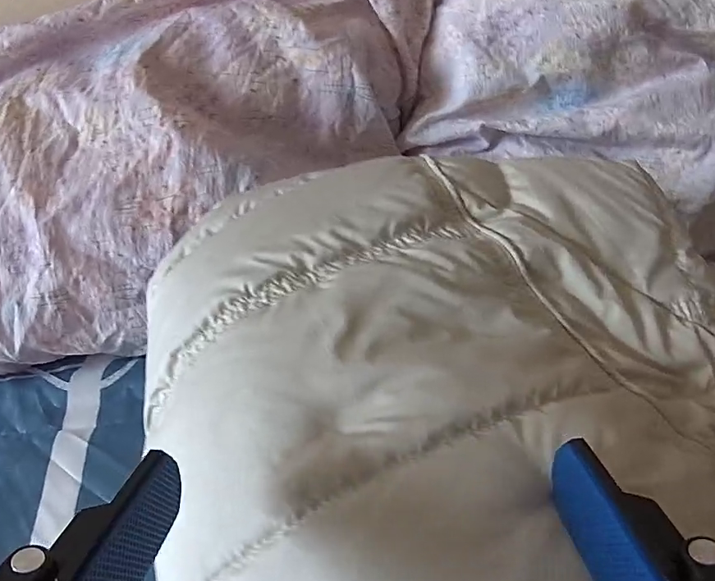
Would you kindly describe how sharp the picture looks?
The picture is a little soft, but the main shapes and folds are still clear.

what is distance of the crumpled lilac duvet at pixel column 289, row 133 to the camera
369 mm, roughly.

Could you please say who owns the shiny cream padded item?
Sorry, I can't tell from the photo.

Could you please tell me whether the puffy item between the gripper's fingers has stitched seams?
Yes, it has visible stitched seams running across it.

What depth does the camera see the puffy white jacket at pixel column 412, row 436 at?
Depth: 134 mm.

